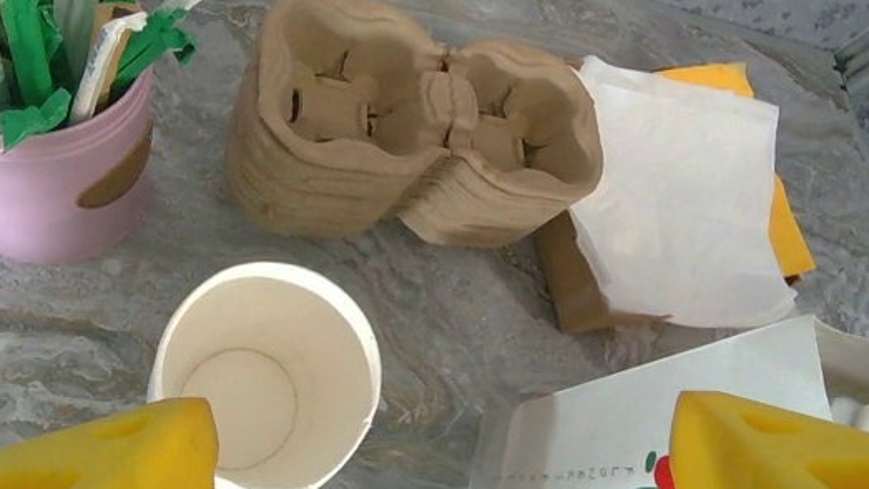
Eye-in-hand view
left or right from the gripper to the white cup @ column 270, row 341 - Left
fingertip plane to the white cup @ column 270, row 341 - 7.9 inches
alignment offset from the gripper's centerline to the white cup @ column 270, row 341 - 3.5 inches to the left / 5.8 inches down
